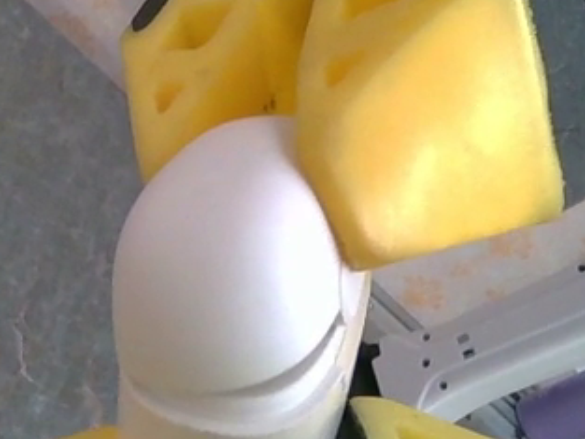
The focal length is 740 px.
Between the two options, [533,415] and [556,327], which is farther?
[533,415]

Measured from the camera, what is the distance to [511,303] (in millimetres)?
487

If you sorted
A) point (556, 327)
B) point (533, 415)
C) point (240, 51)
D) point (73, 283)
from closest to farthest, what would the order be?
point (240, 51)
point (556, 327)
point (73, 283)
point (533, 415)

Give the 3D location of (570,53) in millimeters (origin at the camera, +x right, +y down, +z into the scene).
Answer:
(36, -22, 97)

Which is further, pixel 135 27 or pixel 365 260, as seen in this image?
pixel 135 27

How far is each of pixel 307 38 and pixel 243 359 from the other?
0.134ft

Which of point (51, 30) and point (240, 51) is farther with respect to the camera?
point (51, 30)

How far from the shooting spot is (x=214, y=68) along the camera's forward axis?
3.69 inches

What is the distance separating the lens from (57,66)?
0.683 metres

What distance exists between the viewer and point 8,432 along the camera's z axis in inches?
18.16

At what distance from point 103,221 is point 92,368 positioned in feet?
0.460

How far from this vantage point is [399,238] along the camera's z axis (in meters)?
0.078

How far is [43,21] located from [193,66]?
677mm

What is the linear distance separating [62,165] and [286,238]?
1.932 ft

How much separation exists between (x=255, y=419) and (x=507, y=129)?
0.043 m

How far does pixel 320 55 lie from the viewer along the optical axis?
83 mm

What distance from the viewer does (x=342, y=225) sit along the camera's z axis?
2.93 inches

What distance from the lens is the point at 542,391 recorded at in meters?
0.955

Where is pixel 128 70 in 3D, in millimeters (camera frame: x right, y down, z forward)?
(-24, -22, 103)

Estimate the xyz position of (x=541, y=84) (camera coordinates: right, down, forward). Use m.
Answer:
(0.028, -0.016, 0.086)

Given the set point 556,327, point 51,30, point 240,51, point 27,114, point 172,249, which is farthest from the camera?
point 51,30

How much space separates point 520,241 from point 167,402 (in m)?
0.799

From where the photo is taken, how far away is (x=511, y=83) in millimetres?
84
